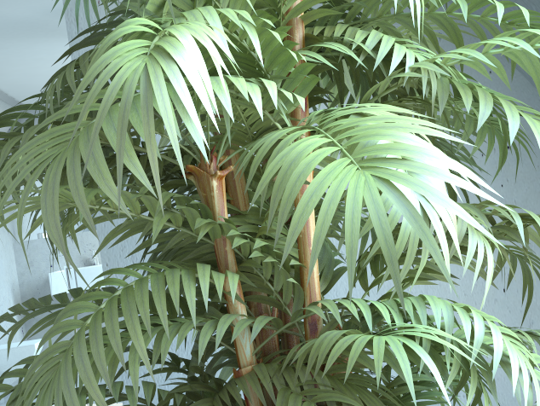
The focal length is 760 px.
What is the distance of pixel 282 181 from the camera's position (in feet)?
1.90

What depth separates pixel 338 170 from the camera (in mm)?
552

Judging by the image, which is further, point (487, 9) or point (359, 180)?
point (487, 9)

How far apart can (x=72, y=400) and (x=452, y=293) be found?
1.51m

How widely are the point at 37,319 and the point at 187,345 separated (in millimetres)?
416

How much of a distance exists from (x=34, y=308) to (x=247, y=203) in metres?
0.32

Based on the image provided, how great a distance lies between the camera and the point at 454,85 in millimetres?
1003

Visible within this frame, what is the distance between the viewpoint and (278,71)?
870mm

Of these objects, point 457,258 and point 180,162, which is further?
point 457,258

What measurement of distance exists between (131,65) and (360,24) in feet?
1.99

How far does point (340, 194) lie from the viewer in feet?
1.71

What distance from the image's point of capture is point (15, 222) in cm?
201

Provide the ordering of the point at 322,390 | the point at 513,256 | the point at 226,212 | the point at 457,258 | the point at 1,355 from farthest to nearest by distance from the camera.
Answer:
1. the point at 1,355
2. the point at 513,256
3. the point at 457,258
4. the point at 226,212
5. the point at 322,390

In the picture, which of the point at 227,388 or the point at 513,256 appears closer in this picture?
the point at 227,388

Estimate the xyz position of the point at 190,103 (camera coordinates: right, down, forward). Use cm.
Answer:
(-6, -7, 53)

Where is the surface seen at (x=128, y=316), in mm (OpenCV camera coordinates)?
(-150, 120, 788)

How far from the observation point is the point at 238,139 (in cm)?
98

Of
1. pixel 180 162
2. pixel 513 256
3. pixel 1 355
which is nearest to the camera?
pixel 180 162

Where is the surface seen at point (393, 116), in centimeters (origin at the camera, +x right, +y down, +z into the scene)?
(10, -7, 62)

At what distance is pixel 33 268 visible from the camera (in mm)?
2010

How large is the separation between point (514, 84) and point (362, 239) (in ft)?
3.48

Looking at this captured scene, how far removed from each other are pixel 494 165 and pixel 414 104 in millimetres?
1140

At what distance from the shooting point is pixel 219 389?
1011mm
